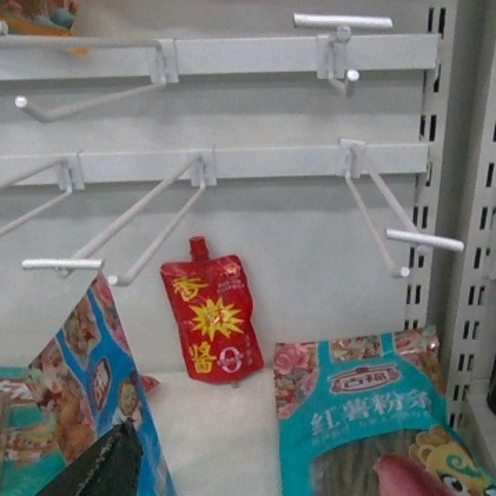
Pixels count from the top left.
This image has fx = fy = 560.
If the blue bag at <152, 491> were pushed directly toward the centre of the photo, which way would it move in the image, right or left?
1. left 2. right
2. right
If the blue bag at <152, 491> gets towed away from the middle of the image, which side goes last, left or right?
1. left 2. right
2. right
